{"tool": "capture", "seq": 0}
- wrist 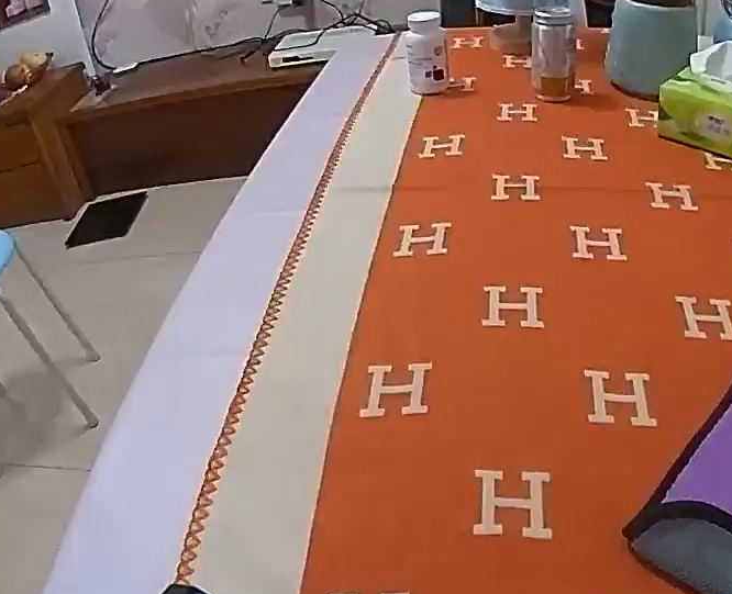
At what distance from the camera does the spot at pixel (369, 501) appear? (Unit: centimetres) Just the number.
38.8
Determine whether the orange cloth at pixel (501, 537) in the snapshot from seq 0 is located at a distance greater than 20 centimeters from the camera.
Yes
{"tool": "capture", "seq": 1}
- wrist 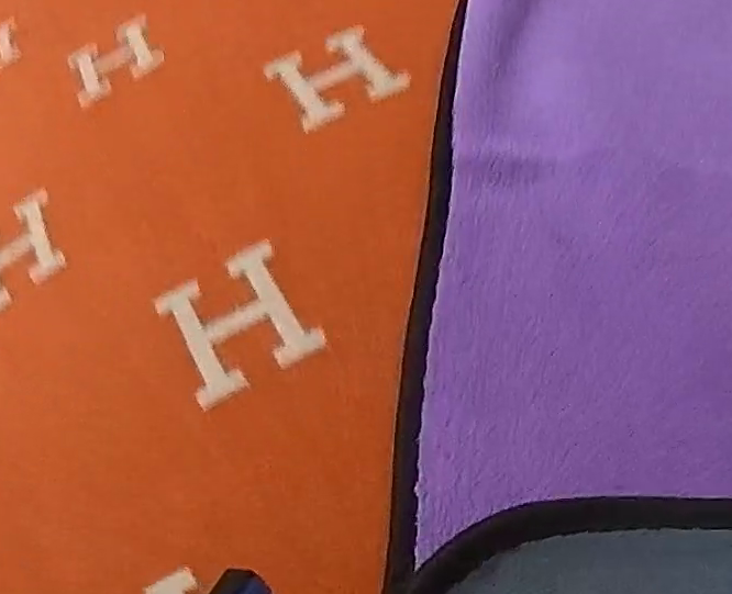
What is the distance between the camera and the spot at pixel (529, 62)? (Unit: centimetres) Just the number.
24.1
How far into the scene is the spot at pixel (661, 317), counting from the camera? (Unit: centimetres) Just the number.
18.4
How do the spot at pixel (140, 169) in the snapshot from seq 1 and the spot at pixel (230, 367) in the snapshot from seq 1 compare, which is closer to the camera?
spot at pixel (230, 367) in the snapshot from seq 1
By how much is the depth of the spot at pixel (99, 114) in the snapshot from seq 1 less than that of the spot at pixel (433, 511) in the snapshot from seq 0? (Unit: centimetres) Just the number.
9.3
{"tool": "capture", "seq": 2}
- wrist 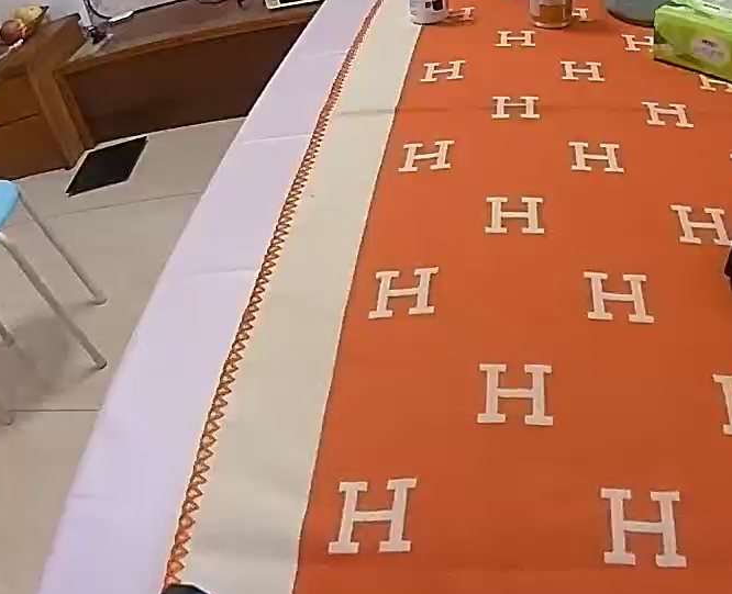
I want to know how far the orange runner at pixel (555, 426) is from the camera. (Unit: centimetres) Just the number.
37.7
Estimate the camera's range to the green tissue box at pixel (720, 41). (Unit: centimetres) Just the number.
60.6
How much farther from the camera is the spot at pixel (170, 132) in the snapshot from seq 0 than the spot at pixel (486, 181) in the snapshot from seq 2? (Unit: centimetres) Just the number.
168.8
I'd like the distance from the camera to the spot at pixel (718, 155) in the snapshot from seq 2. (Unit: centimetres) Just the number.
53.9
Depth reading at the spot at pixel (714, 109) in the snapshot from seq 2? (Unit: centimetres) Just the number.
59.5
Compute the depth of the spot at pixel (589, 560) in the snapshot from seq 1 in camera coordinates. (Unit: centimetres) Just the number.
14.6
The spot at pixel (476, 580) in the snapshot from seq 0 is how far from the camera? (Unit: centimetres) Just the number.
33.6
